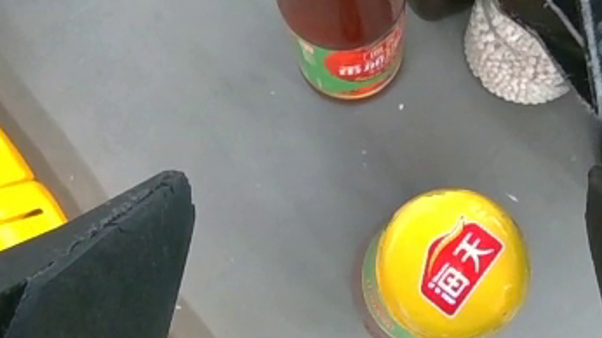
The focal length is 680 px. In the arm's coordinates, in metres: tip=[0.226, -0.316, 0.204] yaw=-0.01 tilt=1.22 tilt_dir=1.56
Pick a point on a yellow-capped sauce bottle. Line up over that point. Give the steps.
Yellow-capped sauce bottle: at (446, 269)
Spot straight below the gripper: (384, 271)
Offset right in the image ~ 0.013 m
Offset up in the image ~ -0.018 m
Image right, in the arm's axes = (cos(yaw), sin(yaw)) = (cos(-0.01), sin(-0.01)) = (1.000, -0.010)
Image up, in the arm's axes = (-sin(yaw), cos(yaw)) = (0.010, 1.000)
Move = offset right * image right + offset up * image up = 0.013 * (1.000, -0.010) + (-0.018) * (0.010, 1.000) = (0.013, -0.018) m
Goal = tip + move = (0.226, -0.316) + (0.013, -0.018) = (0.239, -0.334) m
Distance to move = sqrt(0.013**2 + (-0.018)**2) = 0.022 m
Lined up to begin with (within 0.02 m)? 0.022 >= 0.02, so no
